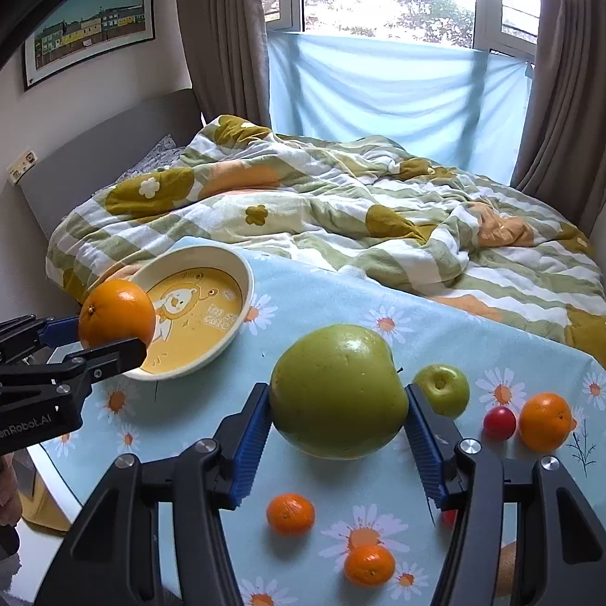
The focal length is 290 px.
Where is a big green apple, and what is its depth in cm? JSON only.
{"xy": [338, 390], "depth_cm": 9.1}
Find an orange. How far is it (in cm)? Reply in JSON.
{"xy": [546, 421], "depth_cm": 18.9}
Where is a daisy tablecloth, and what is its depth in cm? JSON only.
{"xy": [335, 299], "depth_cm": 33.1}
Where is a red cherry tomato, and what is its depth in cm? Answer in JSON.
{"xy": [499, 422], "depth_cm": 21.2}
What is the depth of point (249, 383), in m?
0.27
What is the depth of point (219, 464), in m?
0.07
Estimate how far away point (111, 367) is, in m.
0.12
